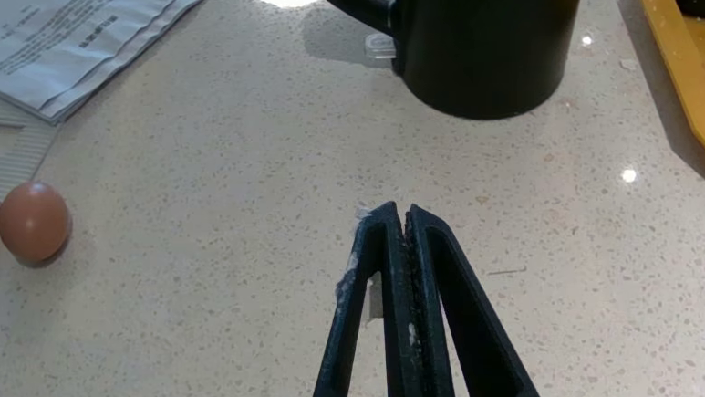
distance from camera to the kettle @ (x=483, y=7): 39.1 cm
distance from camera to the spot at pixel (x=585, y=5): 53.5 cm
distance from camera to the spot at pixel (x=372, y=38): 52.4 cm
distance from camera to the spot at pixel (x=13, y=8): 56.6 cm
